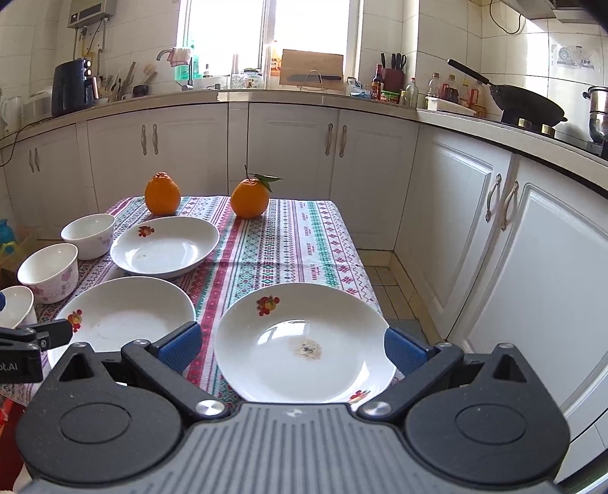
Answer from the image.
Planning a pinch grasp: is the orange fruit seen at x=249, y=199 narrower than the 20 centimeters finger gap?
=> Yes
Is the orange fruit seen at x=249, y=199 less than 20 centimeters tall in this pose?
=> Yes
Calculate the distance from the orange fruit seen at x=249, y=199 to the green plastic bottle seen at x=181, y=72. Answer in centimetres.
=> ~135.9 centimeters
